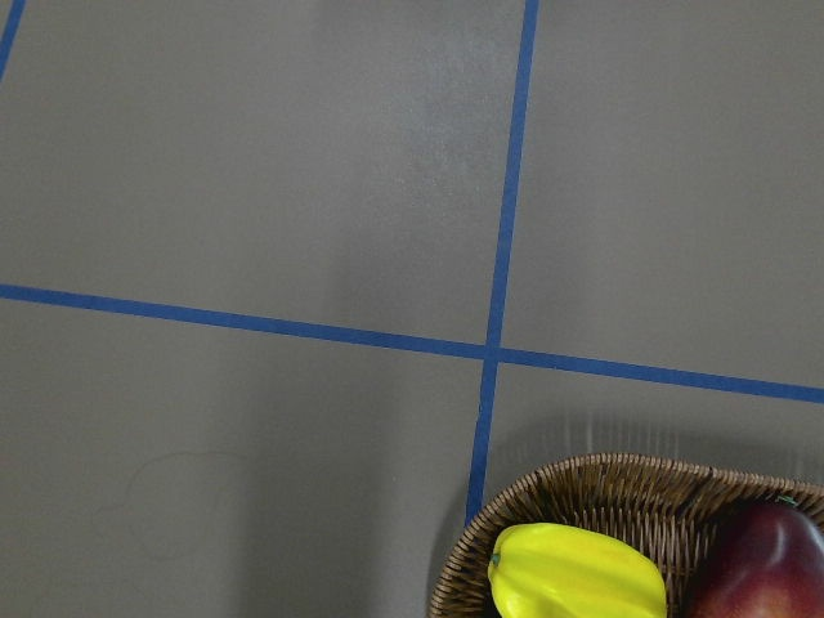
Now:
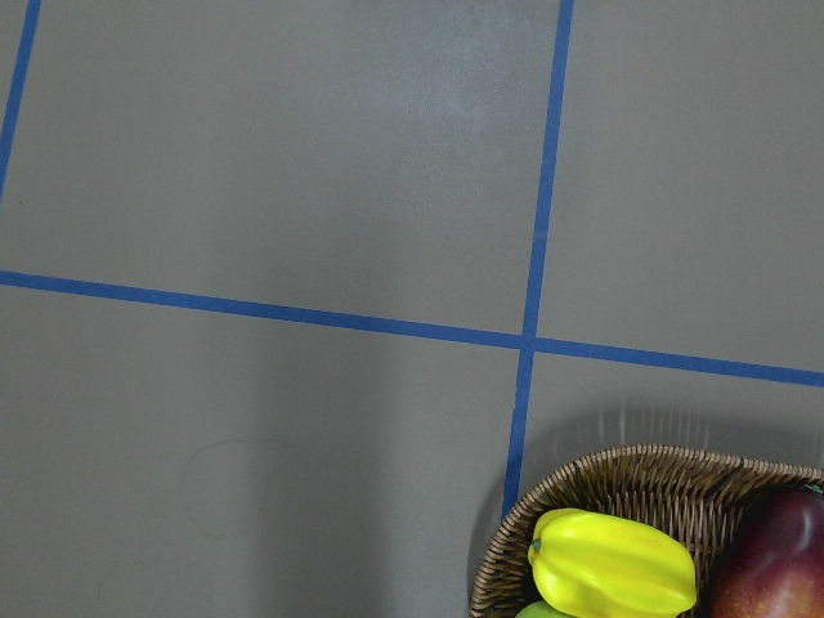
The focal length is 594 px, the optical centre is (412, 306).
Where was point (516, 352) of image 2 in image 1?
[480, 362]
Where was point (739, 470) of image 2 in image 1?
[709, 481]
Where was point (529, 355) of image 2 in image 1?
[493, 366]
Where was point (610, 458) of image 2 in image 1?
[574, 468]
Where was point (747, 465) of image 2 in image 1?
[716, 475]
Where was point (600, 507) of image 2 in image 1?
[566, 523]
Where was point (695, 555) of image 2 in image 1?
[668, 577]
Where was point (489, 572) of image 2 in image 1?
[446, 590]
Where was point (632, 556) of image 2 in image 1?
[597, 570]
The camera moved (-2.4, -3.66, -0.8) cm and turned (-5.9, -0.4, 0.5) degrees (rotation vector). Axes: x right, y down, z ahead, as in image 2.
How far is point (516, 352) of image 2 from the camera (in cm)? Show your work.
In image 1: (480, 362)
Lens distortion: small
Without the rotation = (480, 362) rotated by (5.9, 0.4, -0.5) degrees = (484, 300)
Disparity in y = 300 - 352 = -52 px
Pixels from centre = 300 - 306 = -6 px
Depth = (focal length * move down - pixels from centre * move ahead) / disparity = (594 * (-3.66) - (-6) * (-0.8)) / (-52) = (-2174.04 - 4.8) / (-52) = -2178.84 / (-52) = 41.9 cm
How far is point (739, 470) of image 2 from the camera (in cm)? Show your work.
In image 1: (709, 481)
Lens distortion: small
Without the rotation = (709, 481) rotated by (5.9, 0.4, -0.5) degrees = (708, 414)
Disparity in y = 414 - 470 = -56 px
Pixels from centre = 414 - 306 = 108 px
Depth = (focal length * move down - pixels from centre * move ahead) / disparity = (594 * (-3.66) - 108 * (-0.8)) / (-56) = (-2174.04 - (-86.4)) / (-56) = -2087.64 / (-56) = 37.3 cm
